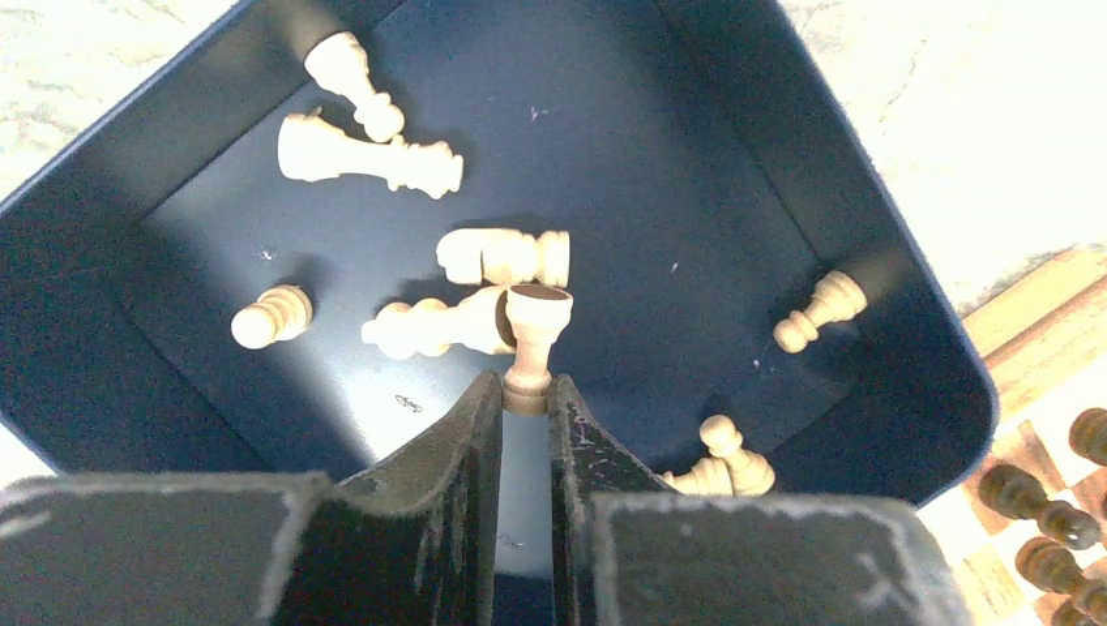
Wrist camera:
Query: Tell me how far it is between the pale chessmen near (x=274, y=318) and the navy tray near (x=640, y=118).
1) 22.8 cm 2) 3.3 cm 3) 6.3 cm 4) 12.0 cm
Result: 4
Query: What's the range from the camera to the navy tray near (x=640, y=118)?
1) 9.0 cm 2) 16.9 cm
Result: 2
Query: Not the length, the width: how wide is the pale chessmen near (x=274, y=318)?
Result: 1.4 cm
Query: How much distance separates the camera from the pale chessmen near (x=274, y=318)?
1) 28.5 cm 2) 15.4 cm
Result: 2
